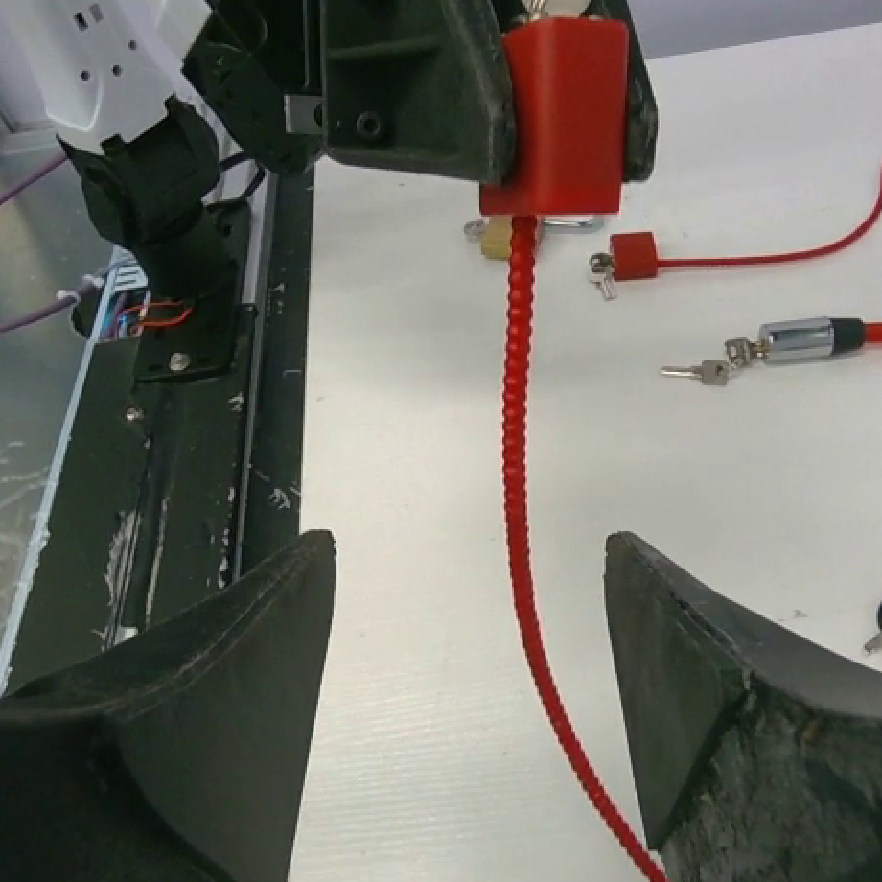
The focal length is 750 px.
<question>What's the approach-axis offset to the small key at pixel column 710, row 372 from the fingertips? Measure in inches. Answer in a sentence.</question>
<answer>Along the tool axis, the small key at pixel column 710, row 372 sits beyond the tool tip by 10.4 in.</answer>
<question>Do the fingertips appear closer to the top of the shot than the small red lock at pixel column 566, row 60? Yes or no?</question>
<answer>No.</answer>
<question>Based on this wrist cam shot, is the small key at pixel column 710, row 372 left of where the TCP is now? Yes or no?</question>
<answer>No</answer>
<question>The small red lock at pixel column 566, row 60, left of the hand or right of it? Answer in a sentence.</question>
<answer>From the hand's current position, the small red lock at pixel column 566, row 60 is to the right.</answer>
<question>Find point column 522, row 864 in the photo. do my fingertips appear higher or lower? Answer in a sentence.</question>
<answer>In the photo, the fingertips appear higher than point column 522, row 864.</answer>
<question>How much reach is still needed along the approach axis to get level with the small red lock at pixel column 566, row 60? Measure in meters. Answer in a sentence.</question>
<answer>Along where the gripper points, the separation between its tips and the small red lock at pixel column 566, row 60 is 0.041 m.</answer>
